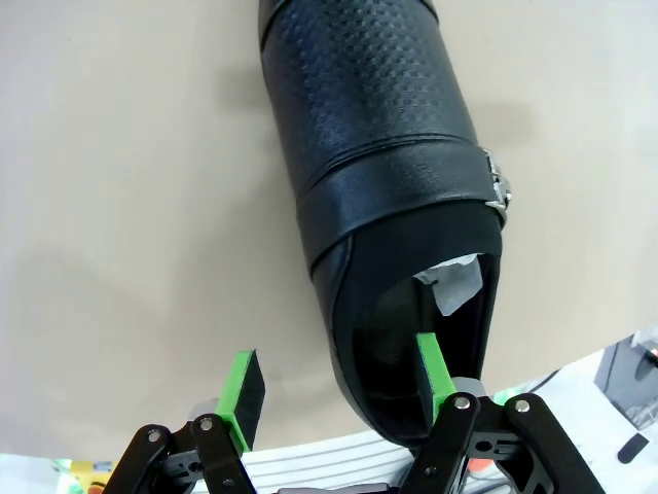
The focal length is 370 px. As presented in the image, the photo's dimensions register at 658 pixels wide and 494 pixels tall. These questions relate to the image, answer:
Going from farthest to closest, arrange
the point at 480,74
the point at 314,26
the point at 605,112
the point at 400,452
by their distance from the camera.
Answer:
the point at 400,452
the point at 605,112
the point at 480,74
the point at 314,26

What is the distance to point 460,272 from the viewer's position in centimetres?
14.1

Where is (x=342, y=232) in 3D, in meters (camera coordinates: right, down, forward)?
(0.004, -0.007, 0.116)

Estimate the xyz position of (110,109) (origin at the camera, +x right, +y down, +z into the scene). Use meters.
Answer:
(-0.111, -0.072, 0.155)

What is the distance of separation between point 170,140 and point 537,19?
0.231m

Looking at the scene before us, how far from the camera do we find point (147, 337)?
201mm

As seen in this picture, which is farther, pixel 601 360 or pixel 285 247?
pixel 601 360

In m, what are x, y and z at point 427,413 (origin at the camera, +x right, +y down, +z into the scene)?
(0.032, 0.053, 0.113)

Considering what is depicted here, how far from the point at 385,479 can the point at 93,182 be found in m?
0.558

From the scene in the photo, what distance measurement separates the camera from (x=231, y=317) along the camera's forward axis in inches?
8.19

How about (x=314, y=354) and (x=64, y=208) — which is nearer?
(x=64, y=208)

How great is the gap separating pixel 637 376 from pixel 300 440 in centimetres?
282.1

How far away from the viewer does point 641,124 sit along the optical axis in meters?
0.222

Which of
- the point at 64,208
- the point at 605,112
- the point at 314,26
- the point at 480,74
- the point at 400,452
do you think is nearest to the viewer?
the point at 314,26

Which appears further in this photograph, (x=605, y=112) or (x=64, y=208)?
(x=605, y=112)

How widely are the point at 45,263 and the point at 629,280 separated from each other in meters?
0.471

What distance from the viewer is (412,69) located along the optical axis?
0.120m

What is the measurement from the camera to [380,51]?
119 millimetres

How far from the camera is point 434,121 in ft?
0.386

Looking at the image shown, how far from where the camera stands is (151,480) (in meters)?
0.080

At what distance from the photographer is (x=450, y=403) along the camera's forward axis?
0.097 meters

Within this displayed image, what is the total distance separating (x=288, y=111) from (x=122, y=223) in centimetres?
11.0

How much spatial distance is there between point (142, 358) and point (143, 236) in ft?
0.264
